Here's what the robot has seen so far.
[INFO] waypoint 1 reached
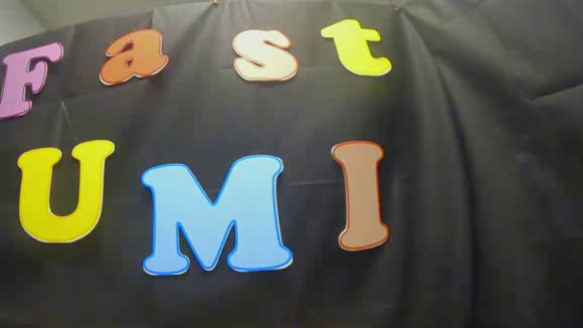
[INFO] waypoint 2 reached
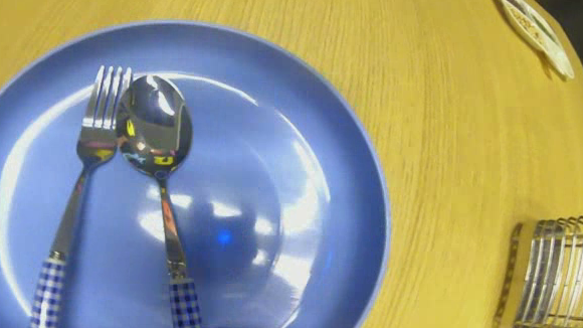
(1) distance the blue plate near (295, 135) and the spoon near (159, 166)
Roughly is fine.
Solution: Roughly 7 centimetres
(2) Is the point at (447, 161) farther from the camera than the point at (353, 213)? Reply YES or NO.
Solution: YES
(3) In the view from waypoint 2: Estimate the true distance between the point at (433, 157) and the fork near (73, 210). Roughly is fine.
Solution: Roughly 21 centimetres
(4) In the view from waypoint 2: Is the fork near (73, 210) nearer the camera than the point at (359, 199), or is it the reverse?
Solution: The fork near (73, 210)
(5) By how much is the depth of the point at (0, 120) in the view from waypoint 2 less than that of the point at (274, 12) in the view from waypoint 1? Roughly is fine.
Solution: 71 centimetres
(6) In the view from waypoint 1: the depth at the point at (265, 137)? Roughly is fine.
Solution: Roughly 71 centimetres
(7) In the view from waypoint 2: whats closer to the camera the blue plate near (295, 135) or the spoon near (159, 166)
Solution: The spoon
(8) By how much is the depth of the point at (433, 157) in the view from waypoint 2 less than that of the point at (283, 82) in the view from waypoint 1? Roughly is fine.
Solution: 55 centimetres
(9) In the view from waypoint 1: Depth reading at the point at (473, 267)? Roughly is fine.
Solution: Roughly 70 centimetres
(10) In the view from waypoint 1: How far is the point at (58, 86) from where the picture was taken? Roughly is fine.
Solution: Roughly 67 centimetres
